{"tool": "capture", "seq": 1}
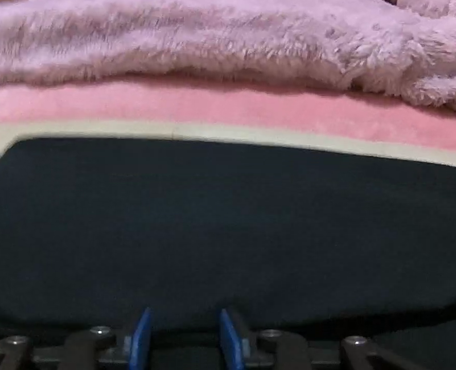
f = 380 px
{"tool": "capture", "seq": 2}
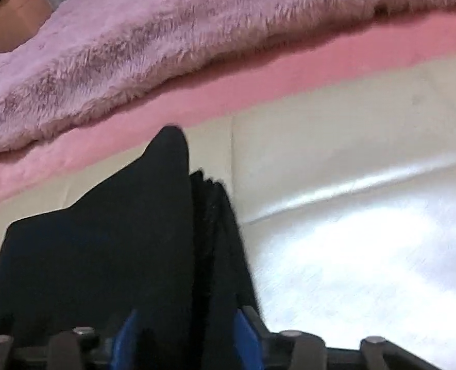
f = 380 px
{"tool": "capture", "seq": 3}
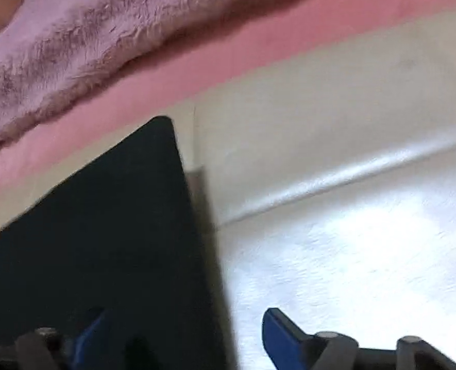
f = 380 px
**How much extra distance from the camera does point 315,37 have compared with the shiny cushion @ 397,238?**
14.1 cm

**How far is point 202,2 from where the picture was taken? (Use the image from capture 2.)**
41.2 cm

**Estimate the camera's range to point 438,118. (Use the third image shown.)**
20.5 cm

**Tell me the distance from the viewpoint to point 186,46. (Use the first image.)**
40.9 cm

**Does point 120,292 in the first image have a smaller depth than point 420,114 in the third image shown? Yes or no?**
yes

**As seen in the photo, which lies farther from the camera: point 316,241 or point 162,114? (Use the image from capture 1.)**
point 162,114

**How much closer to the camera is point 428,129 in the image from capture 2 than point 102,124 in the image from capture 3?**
11.5 cm

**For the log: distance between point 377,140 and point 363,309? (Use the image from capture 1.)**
27.0 cm

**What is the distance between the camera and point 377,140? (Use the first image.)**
37.9 cm

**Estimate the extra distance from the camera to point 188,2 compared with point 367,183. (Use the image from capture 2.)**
16.1 cm

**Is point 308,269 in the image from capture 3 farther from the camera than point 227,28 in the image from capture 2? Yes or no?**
no

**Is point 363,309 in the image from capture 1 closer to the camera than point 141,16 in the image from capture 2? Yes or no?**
yes

